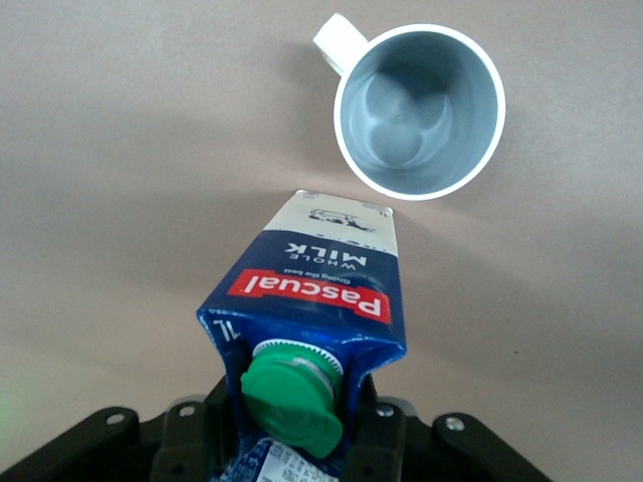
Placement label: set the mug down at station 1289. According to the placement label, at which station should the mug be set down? Station 1289
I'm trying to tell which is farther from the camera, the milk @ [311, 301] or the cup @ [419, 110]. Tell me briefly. Farther: the cup
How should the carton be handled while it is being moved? Grip its sides firmly but gently, without crushing them, and keep it level until it is time to pour.
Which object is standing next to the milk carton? An empty mug
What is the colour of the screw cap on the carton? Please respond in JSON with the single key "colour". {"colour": "green"}
